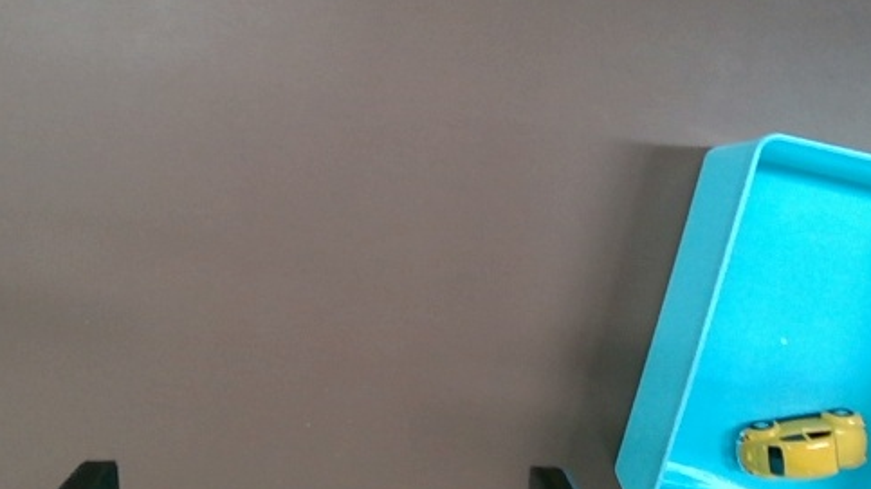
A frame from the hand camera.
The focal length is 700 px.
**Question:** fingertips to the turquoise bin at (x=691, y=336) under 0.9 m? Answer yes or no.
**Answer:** yes

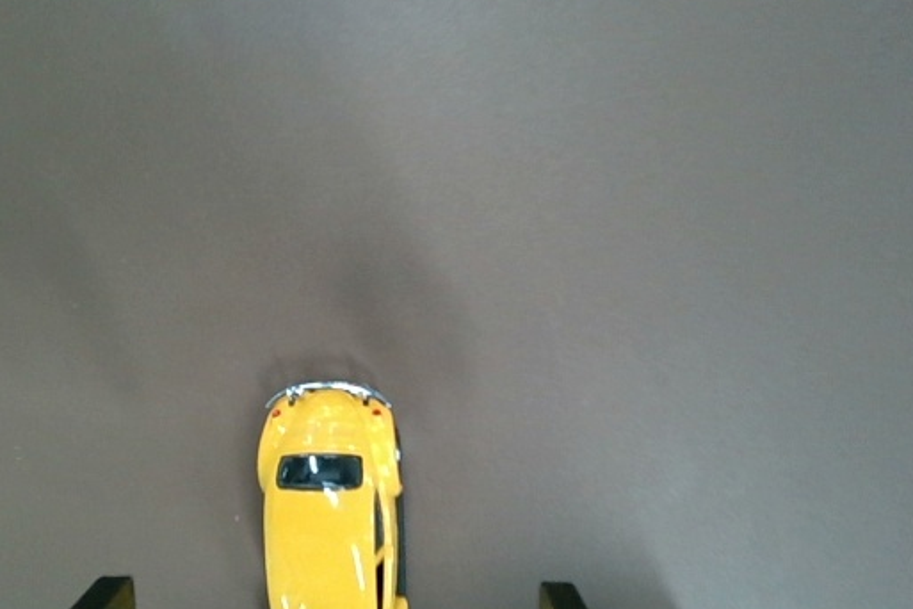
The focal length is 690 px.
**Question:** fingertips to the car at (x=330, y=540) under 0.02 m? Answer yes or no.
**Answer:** no

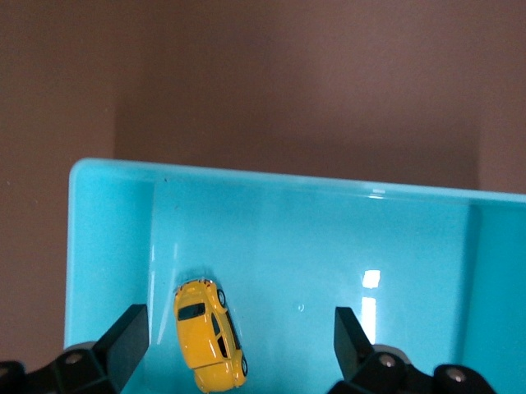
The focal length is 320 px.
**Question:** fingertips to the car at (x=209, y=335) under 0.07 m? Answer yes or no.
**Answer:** no

